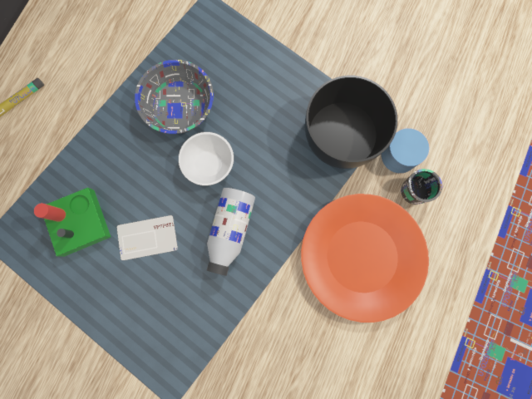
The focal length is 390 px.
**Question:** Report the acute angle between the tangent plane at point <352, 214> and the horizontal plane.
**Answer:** 23 degrees.

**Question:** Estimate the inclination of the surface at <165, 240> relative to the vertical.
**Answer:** 90 degrees.

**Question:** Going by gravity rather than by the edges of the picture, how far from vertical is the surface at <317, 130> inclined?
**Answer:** 90 degrees.

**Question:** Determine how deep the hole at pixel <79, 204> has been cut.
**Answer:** 5 mm.

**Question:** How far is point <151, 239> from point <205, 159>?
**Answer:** 148 mm.

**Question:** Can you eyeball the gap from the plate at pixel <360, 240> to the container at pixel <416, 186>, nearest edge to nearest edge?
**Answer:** 17 mm.

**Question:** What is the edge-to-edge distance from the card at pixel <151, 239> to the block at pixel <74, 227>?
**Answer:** 11 mm.

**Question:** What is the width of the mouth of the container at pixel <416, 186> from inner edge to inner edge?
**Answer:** 42 mm.

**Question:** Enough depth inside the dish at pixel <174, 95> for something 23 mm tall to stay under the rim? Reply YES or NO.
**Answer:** YES.

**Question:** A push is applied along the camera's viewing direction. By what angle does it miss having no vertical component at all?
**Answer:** 80 degrees.

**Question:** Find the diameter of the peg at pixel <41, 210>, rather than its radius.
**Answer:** 19 mm.

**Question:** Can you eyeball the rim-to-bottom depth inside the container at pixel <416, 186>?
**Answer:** 41 mm.

